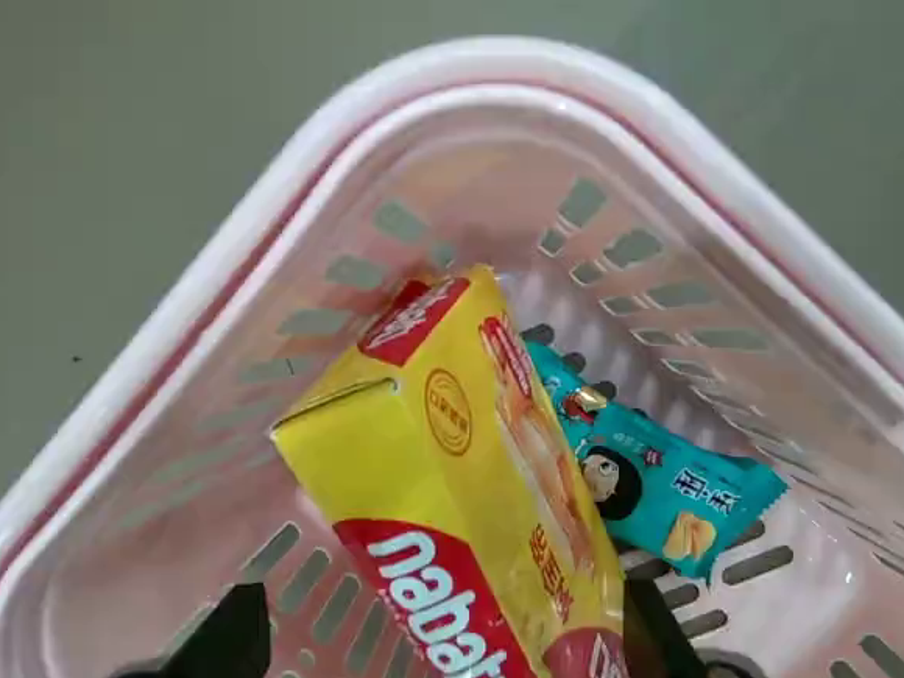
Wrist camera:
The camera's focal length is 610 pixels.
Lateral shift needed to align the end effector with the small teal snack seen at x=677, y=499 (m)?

Approximately 0.082 metres right.

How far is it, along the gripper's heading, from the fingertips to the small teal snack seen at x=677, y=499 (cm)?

Approximately 7.4 centimetres.

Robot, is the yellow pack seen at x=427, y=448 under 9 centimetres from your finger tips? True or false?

true

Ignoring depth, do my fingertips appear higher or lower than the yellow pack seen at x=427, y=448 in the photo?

The fingertips are lower in the photo.

